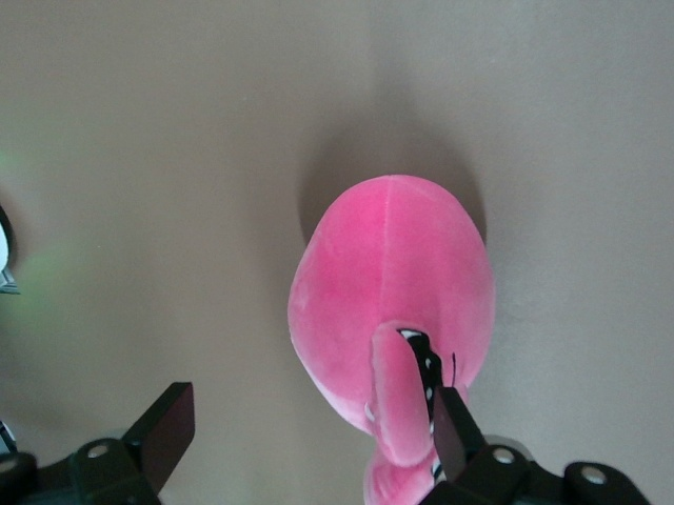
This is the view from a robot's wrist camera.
Query: From the viewpoint of this shot, is the pink toy at (392, 295) under 40 cm away?
A: Yes B: No
Result: A: Yes
Query: How far away from the viewer does the spot at (598, 52) sit?
A: 24.1 cm B: 8.0 cm C: 13.9 cm
Result: A: 24.1 cm
Query: Figure out the depth difference between the spot at (115, 239) and the closer spot at (344, 176)
A: 10.7 cm B: 17.2 cm
Result: A: 10.7 cm
Query: Would the spot at (431, 120) be farther from the viewpoint than the spot at (36, 237)?
A: No B: Yes
Result: A: No
